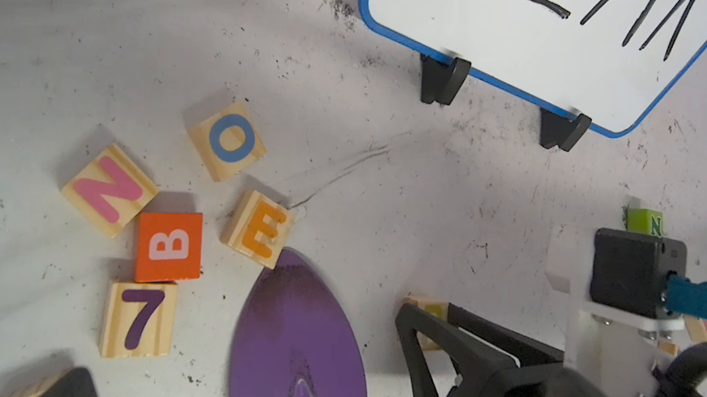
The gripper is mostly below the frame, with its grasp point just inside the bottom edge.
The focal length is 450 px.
How far are the fingers' ends from the smooth purple trowel blade seen at column 296, row 369, in cm? Answer: 14.5 centimetres
Based on this wrist cam shot, is the block seen at column 110, row 189 left of where the TCP is now? Yes or no? Answer: yes
Report the depth value at the block seen at column 110, row 189. I need it in cm. Answer: 20.1 centimetres
